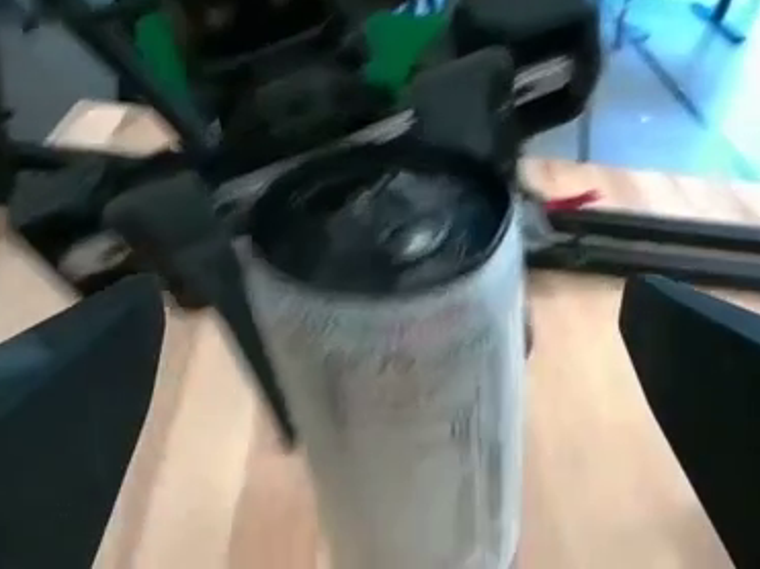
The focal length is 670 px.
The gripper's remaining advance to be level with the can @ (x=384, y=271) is 0.5 in.
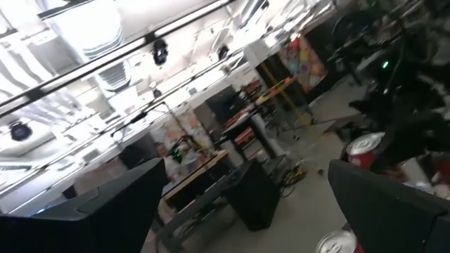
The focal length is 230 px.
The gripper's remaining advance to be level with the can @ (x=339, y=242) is 5.3 in.
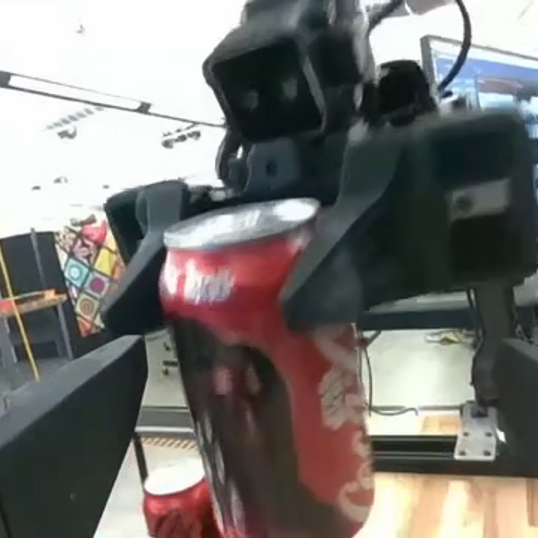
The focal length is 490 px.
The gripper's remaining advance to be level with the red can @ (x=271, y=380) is 1.2 in.
